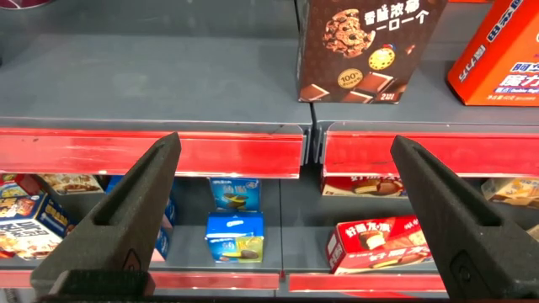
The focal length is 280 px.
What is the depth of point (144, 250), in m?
0.08
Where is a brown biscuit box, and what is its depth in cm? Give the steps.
Position in the image: (365, 36)
Opposite edges: (299, 51), (422, 51)
Apparent size = 422 - 299 = 123 px
Actual size: about 9.2 cm
Depth = focal length * actual size / apparent size = 280 * 9.2 / 123 = 20.9 cm
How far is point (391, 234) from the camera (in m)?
0.48
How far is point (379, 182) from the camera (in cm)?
61.3
